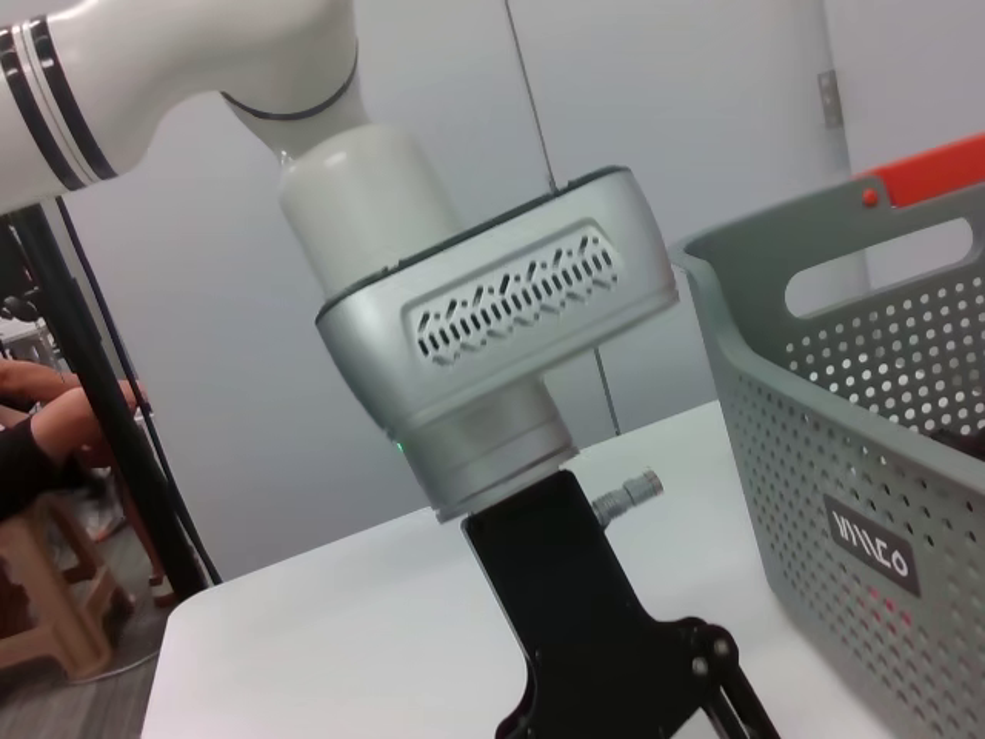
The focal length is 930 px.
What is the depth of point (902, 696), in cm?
35.3
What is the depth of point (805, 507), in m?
0.385
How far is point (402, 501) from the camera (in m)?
0.845
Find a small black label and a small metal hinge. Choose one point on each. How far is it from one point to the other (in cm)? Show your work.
Small black label: pixel (873, 545), depth ≈ 33.4 cm
Small metal hinge: pixel (828, 77), depth ≈ 73.7 cm
Gap across the image ≈ 31.9 cm
Depth gap = 73.7 - 33.4 = 40.3 cm
Straight-line distance = sqrt(gap across the image^2 + depth gap^2) = sqrt(31.9^2 + 40.3^2) = 51.4 cm
